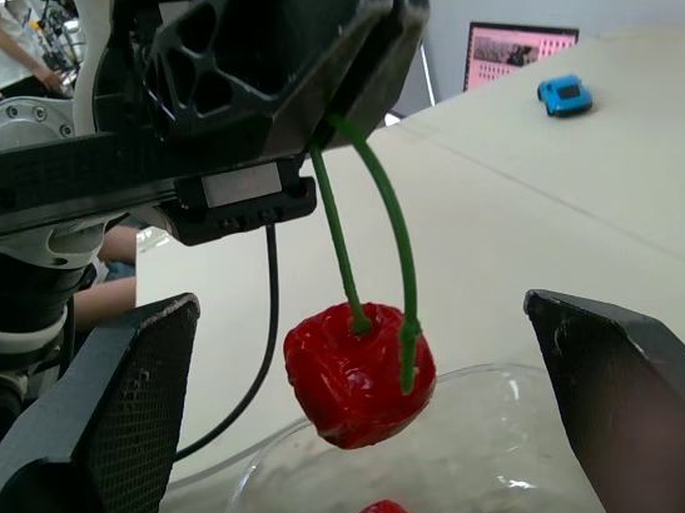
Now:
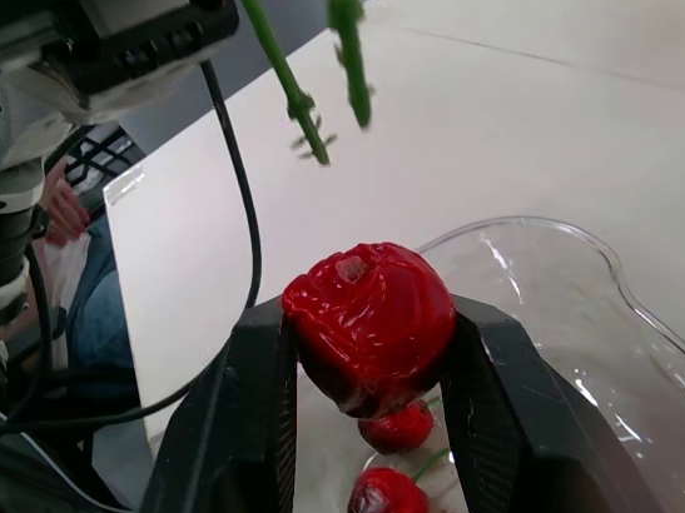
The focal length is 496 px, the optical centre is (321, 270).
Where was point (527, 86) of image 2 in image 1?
[552, 228]
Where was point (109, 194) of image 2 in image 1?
[141, 241]
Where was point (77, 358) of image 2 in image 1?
hidden
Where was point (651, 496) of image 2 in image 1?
on the gripper
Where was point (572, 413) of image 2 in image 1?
on the gripper
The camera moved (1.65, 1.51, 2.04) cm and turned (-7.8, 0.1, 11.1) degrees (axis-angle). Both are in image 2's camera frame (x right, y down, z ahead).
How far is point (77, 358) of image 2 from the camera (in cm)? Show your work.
Match in image 1: hidden, so can't triangulate
Depth ≈ 84.3 cm
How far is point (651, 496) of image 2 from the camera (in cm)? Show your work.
Match in image 1: it moves with the camera, so can't triangulate
Depth ≈ 5.5 cm
